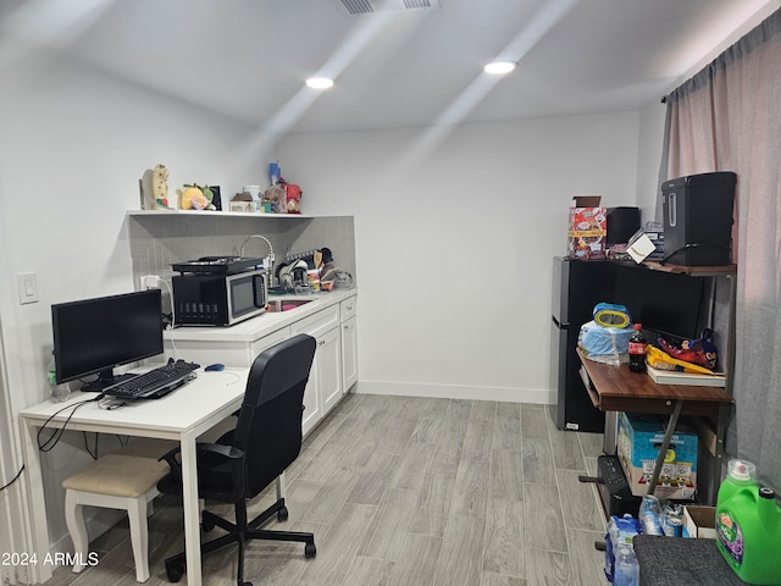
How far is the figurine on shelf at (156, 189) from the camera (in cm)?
281.1
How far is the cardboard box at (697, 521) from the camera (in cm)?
192.4
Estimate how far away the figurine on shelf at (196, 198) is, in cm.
301.2
